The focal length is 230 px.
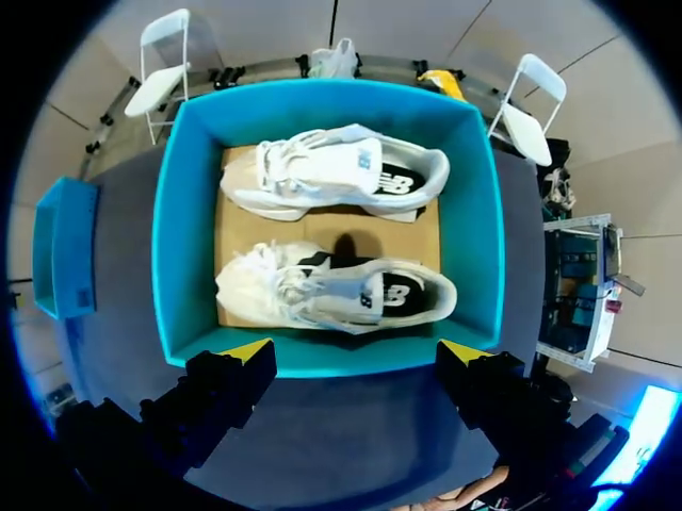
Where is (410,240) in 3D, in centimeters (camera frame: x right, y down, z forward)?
(8.3, -3.3, 33.5)

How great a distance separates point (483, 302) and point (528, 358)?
14.09 inches

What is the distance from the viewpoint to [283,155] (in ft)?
0.708

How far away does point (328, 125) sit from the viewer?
26.6 centimetres

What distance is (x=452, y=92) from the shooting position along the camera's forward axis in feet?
3.427

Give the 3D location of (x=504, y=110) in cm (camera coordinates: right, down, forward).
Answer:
(79.4, -81.4, 79.5)

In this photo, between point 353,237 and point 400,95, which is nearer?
point 400,95

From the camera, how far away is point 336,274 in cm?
22.3

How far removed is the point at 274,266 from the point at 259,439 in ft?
1.178

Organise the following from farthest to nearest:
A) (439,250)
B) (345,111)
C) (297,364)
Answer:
(439,250) → (345,111) → (297,364)

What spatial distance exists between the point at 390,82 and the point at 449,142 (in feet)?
4.522

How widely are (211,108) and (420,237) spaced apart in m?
0.348

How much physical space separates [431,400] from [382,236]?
0.318 m

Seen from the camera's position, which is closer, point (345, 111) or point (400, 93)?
point (400, 93)

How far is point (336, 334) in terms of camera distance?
0.279 metres

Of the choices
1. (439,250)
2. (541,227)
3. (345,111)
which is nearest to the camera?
(345,111)

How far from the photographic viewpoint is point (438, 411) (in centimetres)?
35.3

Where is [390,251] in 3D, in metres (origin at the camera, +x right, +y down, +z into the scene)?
(0.051, -0.015, 0.330)

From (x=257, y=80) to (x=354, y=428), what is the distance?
1.796 meters

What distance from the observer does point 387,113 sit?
0.241m

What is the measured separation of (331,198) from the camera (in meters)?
0.234

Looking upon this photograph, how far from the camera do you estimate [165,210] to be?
0.167 metres
